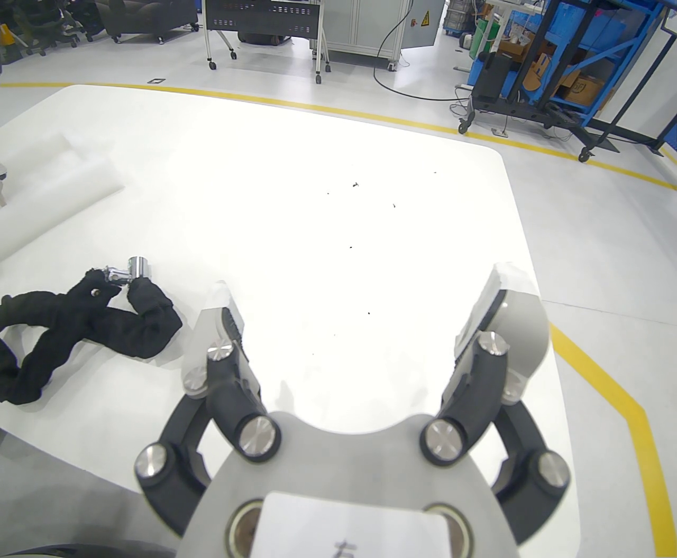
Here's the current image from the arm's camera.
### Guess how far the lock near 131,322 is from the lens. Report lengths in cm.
22.1 cm, roughly.

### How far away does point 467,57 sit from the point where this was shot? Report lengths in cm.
That's 362.9 cm.

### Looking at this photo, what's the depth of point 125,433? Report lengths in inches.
It's about 7.4 in away.

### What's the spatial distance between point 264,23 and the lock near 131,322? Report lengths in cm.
I'd say 312.1 cm.

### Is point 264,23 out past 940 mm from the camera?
yes

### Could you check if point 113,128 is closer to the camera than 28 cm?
no

